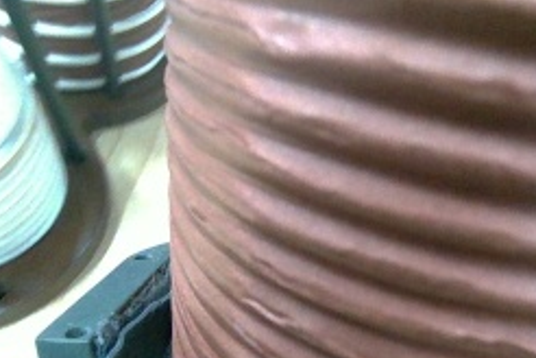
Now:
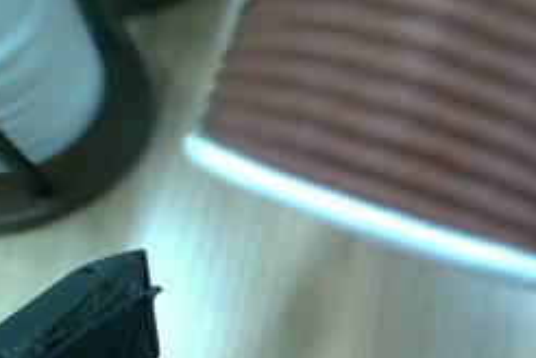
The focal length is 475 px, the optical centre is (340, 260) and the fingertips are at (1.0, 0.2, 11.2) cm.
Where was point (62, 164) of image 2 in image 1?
[12, 272]
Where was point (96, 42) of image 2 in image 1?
[64, 158]
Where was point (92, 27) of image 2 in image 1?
[61, 143]
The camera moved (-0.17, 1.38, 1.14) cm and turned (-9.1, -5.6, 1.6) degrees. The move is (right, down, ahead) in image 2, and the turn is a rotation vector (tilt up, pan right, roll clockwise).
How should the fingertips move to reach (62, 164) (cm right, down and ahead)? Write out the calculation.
Match in image 1: (12, 272)
Lens distortion: small
With the camera's turn undone = (12, 272) rotated by (9.1, 5.6, -1.6) degrees = (74, 206)
Shift in y = 206 − 164 = 42 px
Pixels from centre = 206 − 260 = -54 px
Depth = (focal length × move down − pixels from centre × move ahead) ÷ shift = (475 × 1.38 − (-54) × 1.14) ÷ 42 = (655.5 − (-61.56)) ÷ 42 = 717.06 ÷ 42 = 17.1 cm
Right of the camera = (x − centre x) × depth ÷ focal length = (62 − 340) × 17.1 ÷ 475 = -10.0 cm
Down from the camera = (y − centre y) × depth ÷ focal length = (164 − 260) × 17.1 ÷ 475 = -3.5 cm
From the fingertips = (right, down, depth) − fingertips = (-10.0, -3.5, 17.1) − (1.0, 0.2, 11.2) = (-11.0, -3.7, 5.9) cm
Between the fingers? no
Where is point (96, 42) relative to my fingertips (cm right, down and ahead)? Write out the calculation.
Match in image 1: (64, 158)
Lens distortion: small
With the camera's turn undone = (64, 158) rotated by (9.1, 5.6, -1.6) degrees = (108, 90)
Shift in y = 90 − 42 = 48 px
Pixels from centre = 90 − 260 = -170 px
Depth = (focal length × move down − pixels from centre × move ahead) ÷ shift = (475 × 1.38 − (-170) × 1.14) ÷ 48 = (655.5 − (-193.8)) ÷ 48 = 849.3 ÷ 48 = 17.7 cm
Right of the camera = (x − centre x) × depth ÷ focal length = (96 − 340) × 17.7 ÷ 475 = -9.1 cm
Down from the camera = (y − centre y) × depth ÷ focal length = (42 − 260) × 17.7 ÷ 475 = -8.1 cm
From the fingertips = (right, down, depth) − fingertips = (-9.1, -8.1, 17.7) − (1.0, 0.2, 11.2) = (-10.1, -8.3, 6.5) cm
Between the fingers? no
